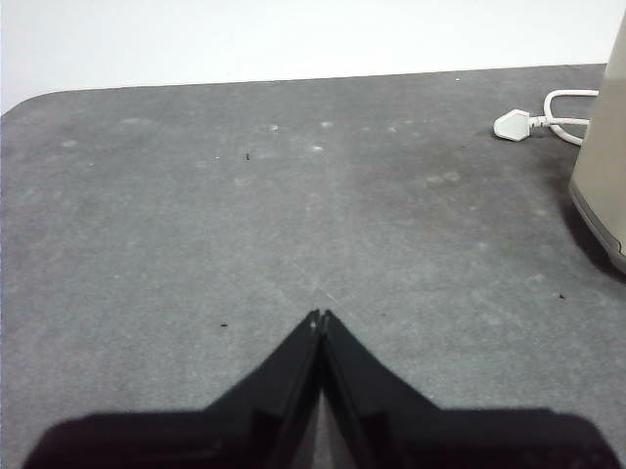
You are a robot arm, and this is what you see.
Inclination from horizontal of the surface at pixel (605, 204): 87 deg
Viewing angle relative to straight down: 55 deg
